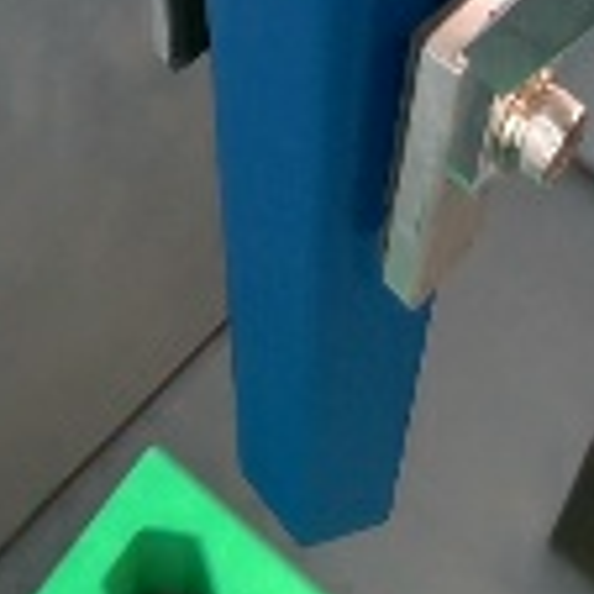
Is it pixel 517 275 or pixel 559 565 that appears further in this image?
pixel 517 275

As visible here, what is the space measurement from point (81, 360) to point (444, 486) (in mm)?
212

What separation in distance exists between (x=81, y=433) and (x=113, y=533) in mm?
81

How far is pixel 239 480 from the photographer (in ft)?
1.526

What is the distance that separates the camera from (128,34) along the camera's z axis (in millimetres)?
482

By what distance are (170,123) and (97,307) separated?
3.81 inches

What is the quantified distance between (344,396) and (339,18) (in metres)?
0.085

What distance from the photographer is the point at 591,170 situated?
61.5 cm

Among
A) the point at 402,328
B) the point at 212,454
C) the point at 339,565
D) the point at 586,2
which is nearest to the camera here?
the point at 586,2

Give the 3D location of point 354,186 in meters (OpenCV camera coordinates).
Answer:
(0.010, -0.014, 0.144)

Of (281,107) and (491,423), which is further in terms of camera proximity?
(491,423)

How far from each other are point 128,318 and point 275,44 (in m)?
0.360

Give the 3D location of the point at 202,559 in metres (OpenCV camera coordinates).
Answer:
(-0.046, 0.095, 0.397)

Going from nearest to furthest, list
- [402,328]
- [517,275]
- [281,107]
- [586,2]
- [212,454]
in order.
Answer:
[586,2], [281,107], [402,328], [212,454], [517,275]

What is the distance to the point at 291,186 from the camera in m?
0.147

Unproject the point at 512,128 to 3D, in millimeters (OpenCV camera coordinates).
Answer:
(30, -18, 117)

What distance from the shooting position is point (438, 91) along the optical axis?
0.116m

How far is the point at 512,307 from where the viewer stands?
548 mm

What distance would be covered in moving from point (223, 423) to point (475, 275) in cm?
19.1

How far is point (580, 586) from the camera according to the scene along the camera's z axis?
1.469 feet

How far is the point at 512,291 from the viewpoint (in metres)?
0.555

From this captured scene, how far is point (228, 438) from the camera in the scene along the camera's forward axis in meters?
0.479

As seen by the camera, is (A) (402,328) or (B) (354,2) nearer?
(B) (354,2)
